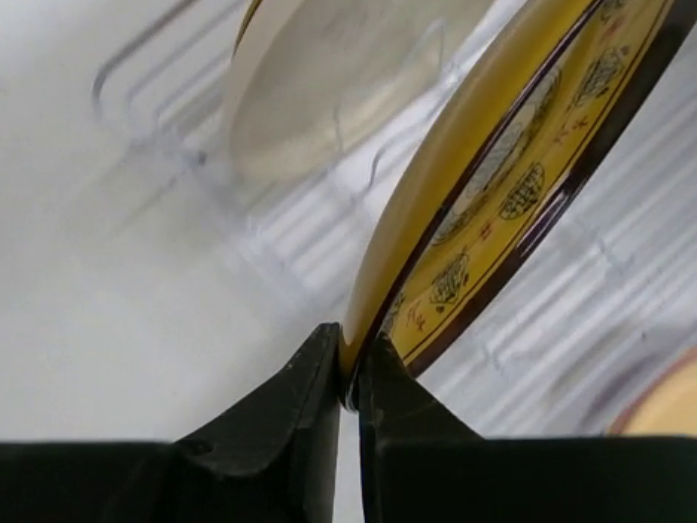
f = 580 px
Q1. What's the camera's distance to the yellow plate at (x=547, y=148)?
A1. About 17.7 cm

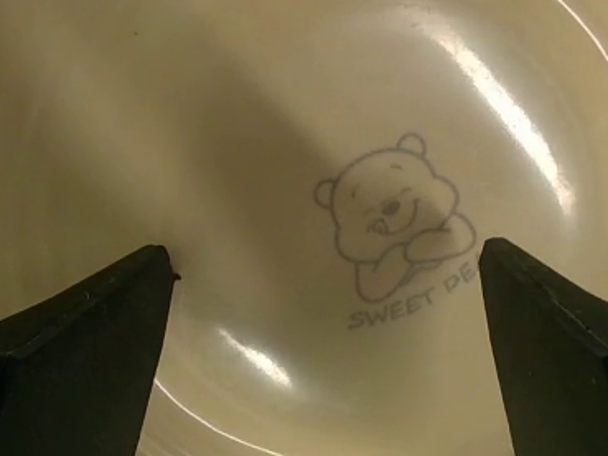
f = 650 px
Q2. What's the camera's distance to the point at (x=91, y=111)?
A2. About 14.5 cm

